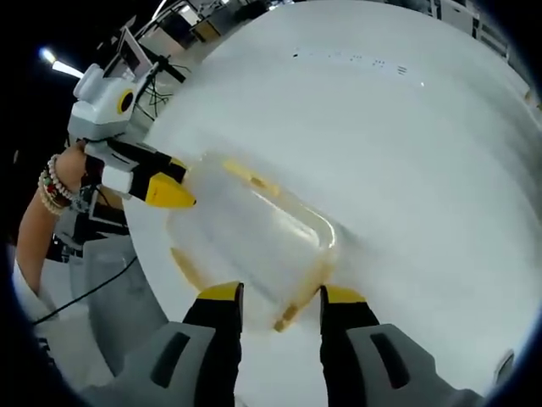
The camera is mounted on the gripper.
Q1. Say the depth of pixel (367, 291). Round it.
A1. roughly 0.15 metres

Q2. I'm trying to figure out if pixel (259, 318) or pixel (378, 306) is closer to the camera. Which?
A2. pixel (378, 306)

Q3. What's the as-the-crow-flies distance from pixel (172, 148) to pixel (250, 270)? Round it.
A3. roughly 0.35 metres

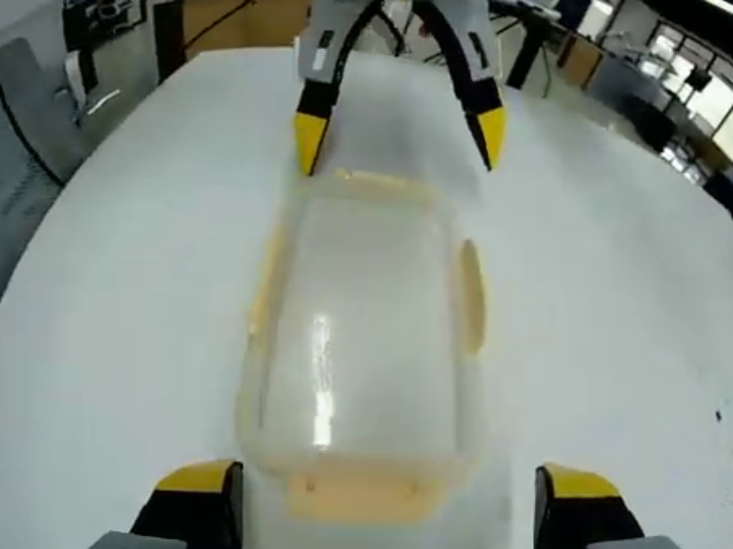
Q4. Say the depth of pixel (231, 282). Round it.
A4. roughly 0.17 metres

Q5. I'm trying to figure out if pixel (190, 433) or pixel (398, 326) is closer to the camera. Which?
A5. pixel (190, 433)

Q6. What's the as-the-crow-flies distance from pixel (398, 326) to pixel (320, 258)? Round it.
A6. roughly 0.06 metres

